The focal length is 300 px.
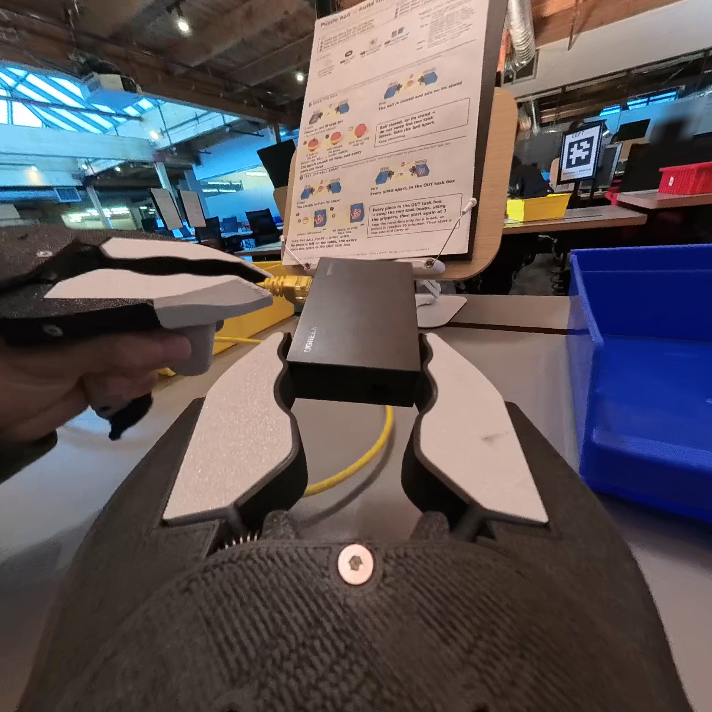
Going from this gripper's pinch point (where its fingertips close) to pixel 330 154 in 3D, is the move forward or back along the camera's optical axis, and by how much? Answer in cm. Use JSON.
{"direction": "forward", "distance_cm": 32.0}

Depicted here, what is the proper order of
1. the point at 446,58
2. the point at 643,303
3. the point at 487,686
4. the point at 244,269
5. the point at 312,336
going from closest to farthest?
the point at 487,686 → the point at 312,336 → the point at 244,269 → the point at 643,303 → the point at 446,58

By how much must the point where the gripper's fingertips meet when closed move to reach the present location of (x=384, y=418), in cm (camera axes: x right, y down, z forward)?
(2.6, 6.5, 13.0)

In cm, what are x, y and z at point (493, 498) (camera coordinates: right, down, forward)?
(3.0, 3.1, 6.4)

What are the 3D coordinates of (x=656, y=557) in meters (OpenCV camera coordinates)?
(0.151, 0.102, 0.150)

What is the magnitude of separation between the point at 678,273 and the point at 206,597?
46.6cm

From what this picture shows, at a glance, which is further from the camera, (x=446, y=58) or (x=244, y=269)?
(x=446, y=58)

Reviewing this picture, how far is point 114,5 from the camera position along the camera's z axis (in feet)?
11.275

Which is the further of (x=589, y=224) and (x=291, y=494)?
(x=589, y=224)

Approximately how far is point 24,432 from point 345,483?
7.23 inches

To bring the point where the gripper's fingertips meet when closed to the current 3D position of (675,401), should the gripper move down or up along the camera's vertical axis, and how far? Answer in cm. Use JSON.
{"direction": "down", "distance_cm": 4.6}

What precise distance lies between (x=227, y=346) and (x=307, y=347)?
1.314 feet

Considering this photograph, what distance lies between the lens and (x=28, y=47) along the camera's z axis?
362.1 centimetres

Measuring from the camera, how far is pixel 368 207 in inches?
16.91

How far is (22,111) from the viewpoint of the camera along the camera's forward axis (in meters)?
4.678

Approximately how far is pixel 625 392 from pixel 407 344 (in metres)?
0.263

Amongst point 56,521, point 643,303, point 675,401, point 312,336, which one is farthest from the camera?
point 643,303

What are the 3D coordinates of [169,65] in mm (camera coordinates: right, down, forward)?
(-2978, -4640, 4765)

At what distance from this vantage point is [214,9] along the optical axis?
3955mm

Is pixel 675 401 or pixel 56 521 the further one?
pixel 675 401

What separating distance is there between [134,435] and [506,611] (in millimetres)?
353

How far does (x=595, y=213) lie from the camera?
4.653 ft

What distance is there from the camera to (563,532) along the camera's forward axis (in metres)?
0.058

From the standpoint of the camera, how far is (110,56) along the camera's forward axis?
4.195m

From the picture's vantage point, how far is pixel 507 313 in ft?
1.548

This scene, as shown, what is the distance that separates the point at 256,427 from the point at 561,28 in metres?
7.727

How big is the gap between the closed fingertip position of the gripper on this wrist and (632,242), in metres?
1.772
